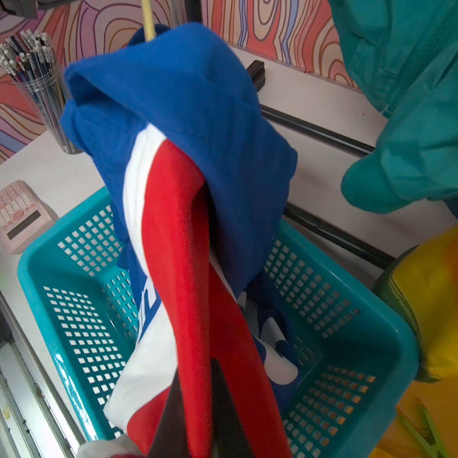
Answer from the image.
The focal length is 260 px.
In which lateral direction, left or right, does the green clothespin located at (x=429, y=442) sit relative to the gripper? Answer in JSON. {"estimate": "right"}
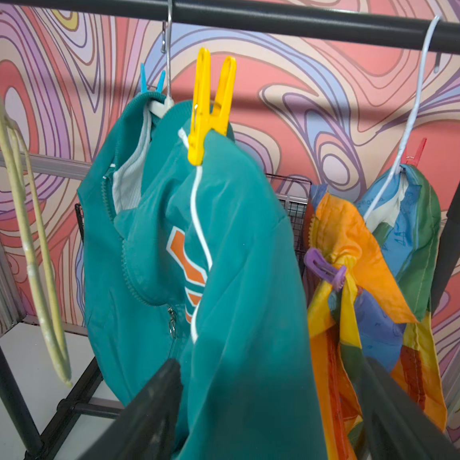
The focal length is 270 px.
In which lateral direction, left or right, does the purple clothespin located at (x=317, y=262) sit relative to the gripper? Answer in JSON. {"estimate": "right"}
